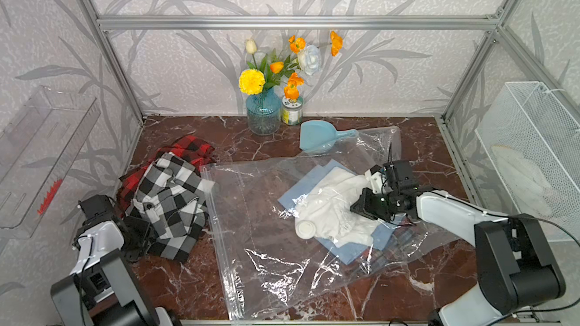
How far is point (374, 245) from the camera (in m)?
0.855
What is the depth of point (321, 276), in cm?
81.0
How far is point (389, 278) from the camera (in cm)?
85.9
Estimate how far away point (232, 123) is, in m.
1.221
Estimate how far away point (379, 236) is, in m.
0.896
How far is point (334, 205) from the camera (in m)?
0.926
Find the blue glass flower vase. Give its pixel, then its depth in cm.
(263, 120), 110.9 cm
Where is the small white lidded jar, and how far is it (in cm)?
(291, 115), 117.5 cm
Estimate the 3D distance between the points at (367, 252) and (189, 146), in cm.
66.4
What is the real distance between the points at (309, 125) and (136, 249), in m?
0.708
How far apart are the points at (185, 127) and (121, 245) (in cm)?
64.9
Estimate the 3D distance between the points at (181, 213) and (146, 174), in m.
0.147
